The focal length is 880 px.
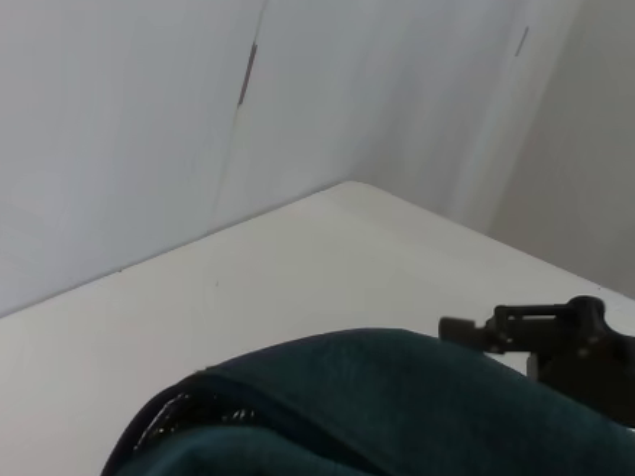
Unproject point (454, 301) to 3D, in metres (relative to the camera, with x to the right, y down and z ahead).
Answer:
(0.109, 0.051, 0.696)

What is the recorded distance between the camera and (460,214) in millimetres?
1433

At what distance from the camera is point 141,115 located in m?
0.514

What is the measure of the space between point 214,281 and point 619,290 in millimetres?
1240

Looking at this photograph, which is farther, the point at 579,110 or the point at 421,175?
the point at 579,110

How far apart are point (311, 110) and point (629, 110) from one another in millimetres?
1030

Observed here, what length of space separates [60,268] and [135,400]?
10.4 centimetres

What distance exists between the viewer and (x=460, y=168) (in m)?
1.278

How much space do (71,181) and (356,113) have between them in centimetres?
38.3

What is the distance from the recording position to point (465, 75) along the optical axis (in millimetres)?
1075

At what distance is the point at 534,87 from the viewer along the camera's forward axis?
4.978 feet

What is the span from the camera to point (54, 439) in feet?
1.327

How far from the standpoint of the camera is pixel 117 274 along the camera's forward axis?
568 mm

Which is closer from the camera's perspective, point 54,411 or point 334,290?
point 54,411

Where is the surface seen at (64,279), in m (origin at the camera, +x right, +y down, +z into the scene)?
(-0.149, 0.025, 0.519)

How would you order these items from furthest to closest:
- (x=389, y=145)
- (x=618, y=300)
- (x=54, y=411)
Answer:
(x=389, y=145) > (x=618, y=300) > (x=54, y=411)

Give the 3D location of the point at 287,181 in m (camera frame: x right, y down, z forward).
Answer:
(-0.026, -0.048, 0.745)

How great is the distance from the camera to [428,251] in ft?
2.576

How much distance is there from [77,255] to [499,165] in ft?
3.698

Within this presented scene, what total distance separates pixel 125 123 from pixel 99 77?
0.042 metres

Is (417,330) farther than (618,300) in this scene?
No

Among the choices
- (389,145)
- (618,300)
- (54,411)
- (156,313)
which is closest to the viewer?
(54,411)

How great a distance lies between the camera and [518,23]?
1.200 metres
